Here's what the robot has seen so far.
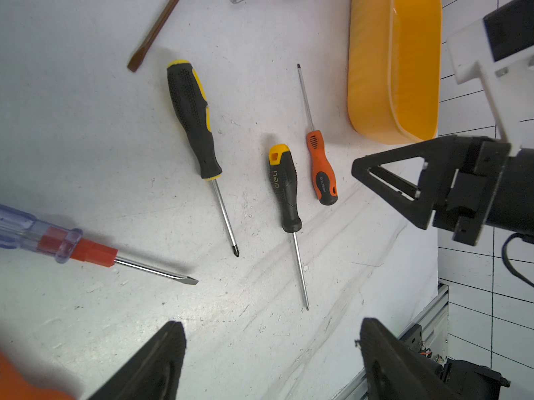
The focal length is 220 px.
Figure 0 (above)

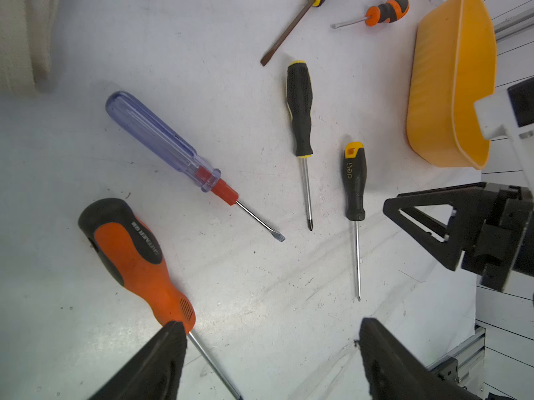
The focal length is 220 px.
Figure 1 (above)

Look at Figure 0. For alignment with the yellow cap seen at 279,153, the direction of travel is right.
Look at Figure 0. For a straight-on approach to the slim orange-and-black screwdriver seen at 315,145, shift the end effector 2.4 inches to the right and 0.9 inches up.
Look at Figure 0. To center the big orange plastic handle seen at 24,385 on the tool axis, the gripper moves 5.2 inches to the left and 2.1 inches down.
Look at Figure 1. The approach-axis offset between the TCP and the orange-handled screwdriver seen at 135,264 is 1.6 inches.
